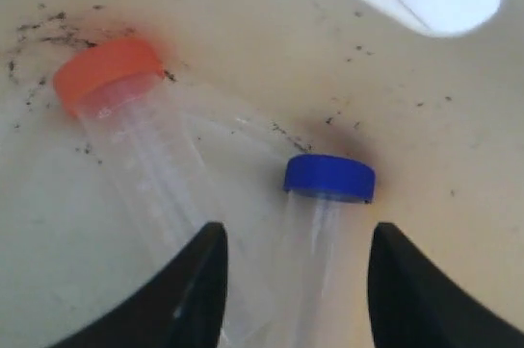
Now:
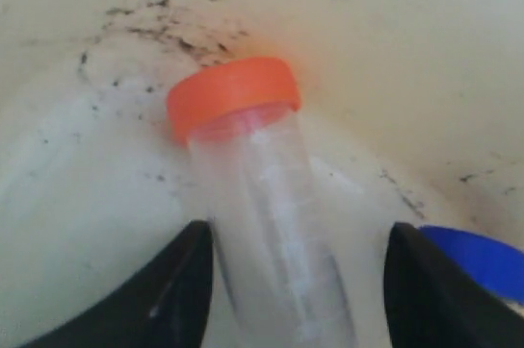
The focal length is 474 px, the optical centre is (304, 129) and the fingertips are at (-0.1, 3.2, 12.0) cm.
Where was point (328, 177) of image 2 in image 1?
[231, 135]
